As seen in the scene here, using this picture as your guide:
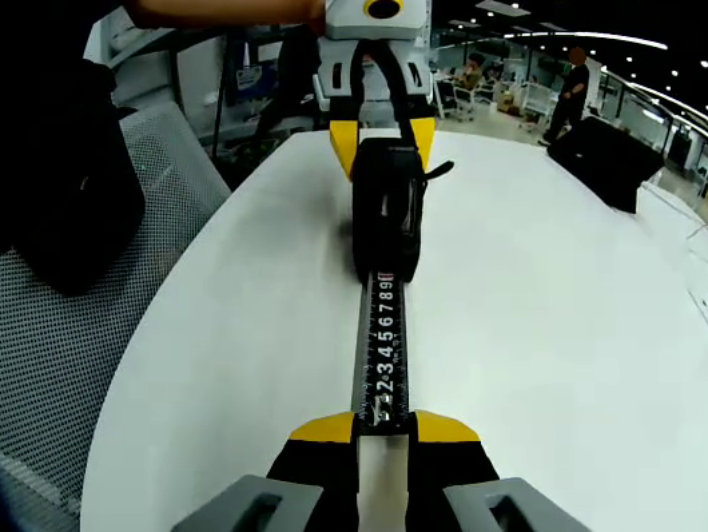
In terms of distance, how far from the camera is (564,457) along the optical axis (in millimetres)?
93

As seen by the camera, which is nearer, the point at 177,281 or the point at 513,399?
the point at 513,399

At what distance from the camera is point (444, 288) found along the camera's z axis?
193mm

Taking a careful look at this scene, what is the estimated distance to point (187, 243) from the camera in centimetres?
28.0

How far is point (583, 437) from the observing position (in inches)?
3.83

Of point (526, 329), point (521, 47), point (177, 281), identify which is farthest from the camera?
point (521, 47)

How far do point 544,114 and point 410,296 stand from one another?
4.772 meters

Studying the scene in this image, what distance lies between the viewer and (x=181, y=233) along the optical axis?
10.79 inches

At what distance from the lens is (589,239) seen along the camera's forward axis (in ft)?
0.760

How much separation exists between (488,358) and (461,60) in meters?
5.778

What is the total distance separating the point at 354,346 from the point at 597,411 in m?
0.161

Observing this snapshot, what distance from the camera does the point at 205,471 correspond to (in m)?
0.104

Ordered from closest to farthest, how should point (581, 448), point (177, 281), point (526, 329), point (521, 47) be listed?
point (581, 448), point (526, 329), point (177, 281), point (521, 47)

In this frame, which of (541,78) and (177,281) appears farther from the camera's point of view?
(541,78)

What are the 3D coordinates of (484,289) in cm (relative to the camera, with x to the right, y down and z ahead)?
(9.4, 1.7, 18.9)

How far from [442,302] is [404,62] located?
19.4 centimetres

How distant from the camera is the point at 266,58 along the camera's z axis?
189.4cm

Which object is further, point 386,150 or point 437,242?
point 437,242

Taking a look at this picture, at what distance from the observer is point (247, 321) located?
17.9 centimetres

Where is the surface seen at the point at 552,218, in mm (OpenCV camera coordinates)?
(224, -57, 263)

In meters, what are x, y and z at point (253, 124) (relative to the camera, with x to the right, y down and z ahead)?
(-0.426, -0.574, 1.009)

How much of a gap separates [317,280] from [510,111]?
505.6 centimetres

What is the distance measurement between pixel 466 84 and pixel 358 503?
5060 millimetres
